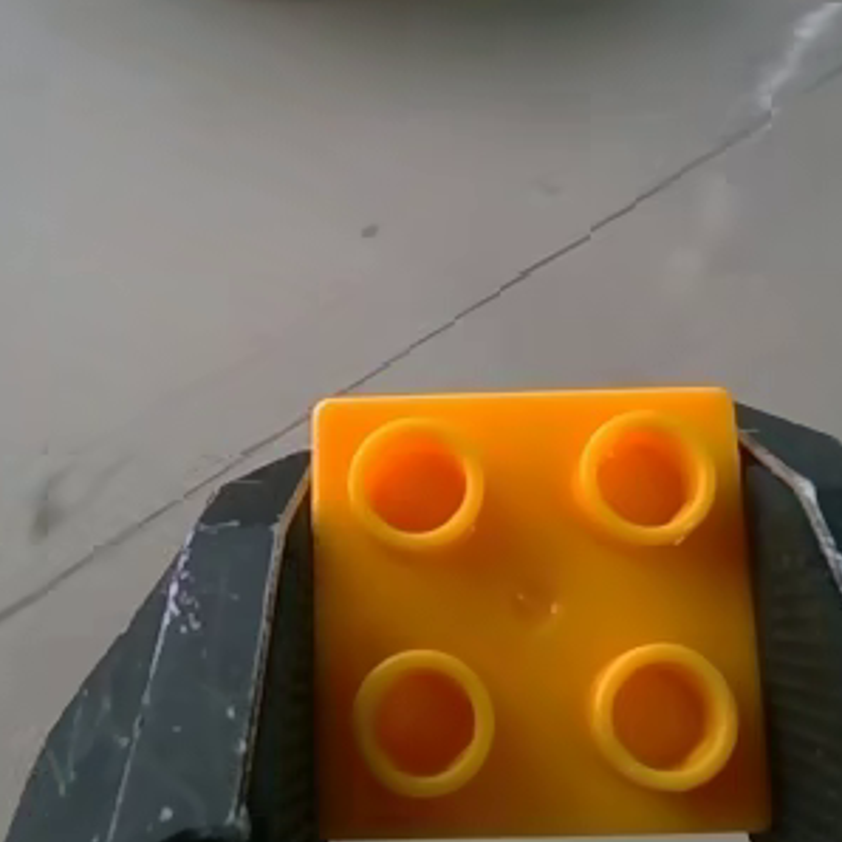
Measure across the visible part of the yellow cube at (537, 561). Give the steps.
Actual span: about 3.2 cm
Edges: (533, 394), (545, 834)
Span in the image = sqrt((545 - 533)^2 + (834 - 394)^2) = 440 px
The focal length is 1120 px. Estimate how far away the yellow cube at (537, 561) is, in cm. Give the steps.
Distance = focal length * actual span / span in the image = 1120 * 3.2 / 440 = 8.1 cm
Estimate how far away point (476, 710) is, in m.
0.08
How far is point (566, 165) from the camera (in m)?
0.30
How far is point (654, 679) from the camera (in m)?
0.08
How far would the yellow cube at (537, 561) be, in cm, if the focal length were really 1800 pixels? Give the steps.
Distance = focal length * actual span / span in the image = 1800 * 3.2 / 440 = 13.1 cm
